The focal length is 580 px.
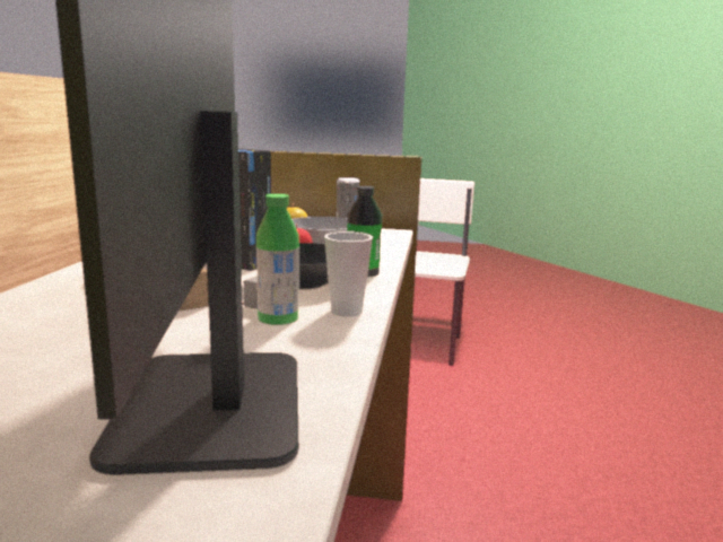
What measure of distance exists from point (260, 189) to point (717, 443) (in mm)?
2078

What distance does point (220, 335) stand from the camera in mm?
518

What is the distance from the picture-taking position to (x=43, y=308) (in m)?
0.822

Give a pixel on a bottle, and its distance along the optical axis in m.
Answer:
(278,264), 0.764 m

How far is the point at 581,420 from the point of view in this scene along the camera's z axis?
7.607 ft

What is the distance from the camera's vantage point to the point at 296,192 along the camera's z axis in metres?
1.593

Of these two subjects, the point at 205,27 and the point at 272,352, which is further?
the point at 272,352

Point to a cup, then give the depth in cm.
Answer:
(347, 271), 80.3 cm

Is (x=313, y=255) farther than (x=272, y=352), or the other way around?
(x=313, y=255)

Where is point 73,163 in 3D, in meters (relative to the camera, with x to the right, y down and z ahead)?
(-0.110, -0.041, 0.220)

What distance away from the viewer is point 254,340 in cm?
73.1

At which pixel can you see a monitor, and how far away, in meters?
(164, 238), 0.343 meters

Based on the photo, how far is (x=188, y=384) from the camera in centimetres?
58.7

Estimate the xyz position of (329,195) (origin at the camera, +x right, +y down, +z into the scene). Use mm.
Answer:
(-89, -207, 1583)

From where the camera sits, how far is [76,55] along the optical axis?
211 millimetres

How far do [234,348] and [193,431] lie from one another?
79 millimetres

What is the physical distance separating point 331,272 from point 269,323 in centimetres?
11.2

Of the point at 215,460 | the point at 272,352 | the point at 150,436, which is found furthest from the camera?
the point at 272,352

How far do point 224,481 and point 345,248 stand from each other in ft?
1.319

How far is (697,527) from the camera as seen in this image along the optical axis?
1720mm
